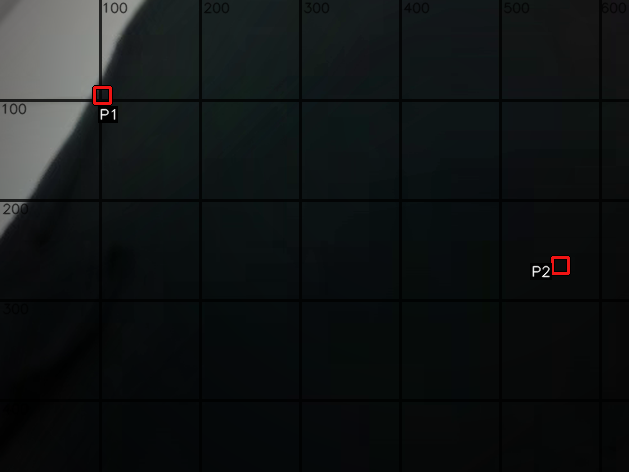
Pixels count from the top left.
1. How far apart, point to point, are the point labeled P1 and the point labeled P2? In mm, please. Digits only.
390
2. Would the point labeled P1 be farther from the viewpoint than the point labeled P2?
Yes
